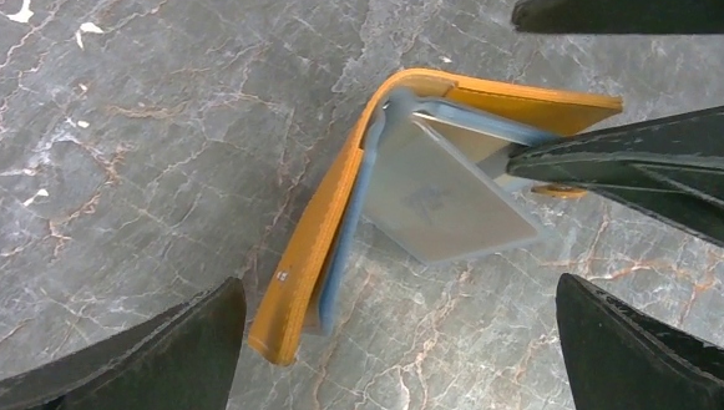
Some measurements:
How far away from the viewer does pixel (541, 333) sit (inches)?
9.9
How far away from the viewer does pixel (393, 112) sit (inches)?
6.0
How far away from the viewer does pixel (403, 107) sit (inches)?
6.0
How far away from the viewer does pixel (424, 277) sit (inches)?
9.6
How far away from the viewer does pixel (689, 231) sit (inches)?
6.4
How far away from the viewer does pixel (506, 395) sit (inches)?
9.5
